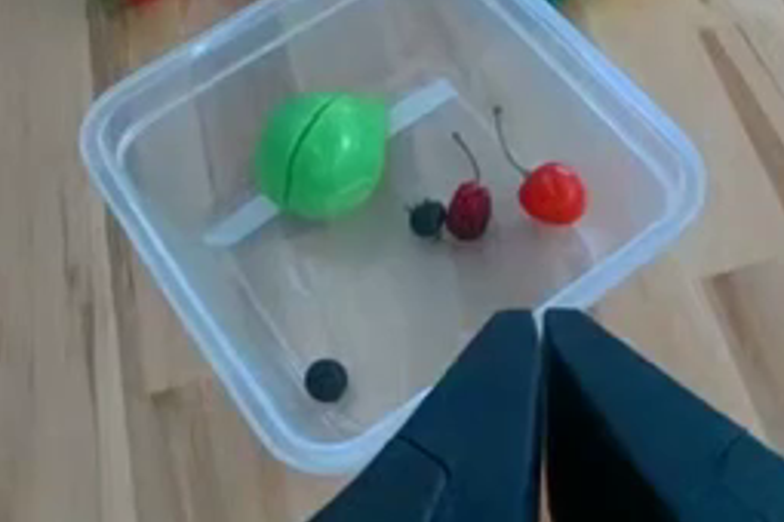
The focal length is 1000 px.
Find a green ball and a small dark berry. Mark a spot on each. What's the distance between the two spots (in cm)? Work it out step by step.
Green ball: pixel (321, 148), depth ≈ 37.6 cm
Small dark berry: pixel (327, 379), depth ≈ 36.5 cm
Difference in the image plane ≈ 8.5 cm
Depth difference = 37.6 − 36.5 = 1.1 cm
Distance = √(difference in the image plane² + depth difference²) = √(8.5² + 1.1²) = 8.6 cm
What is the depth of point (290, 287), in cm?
39.3
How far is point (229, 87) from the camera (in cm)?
44.5
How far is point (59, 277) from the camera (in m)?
0.40
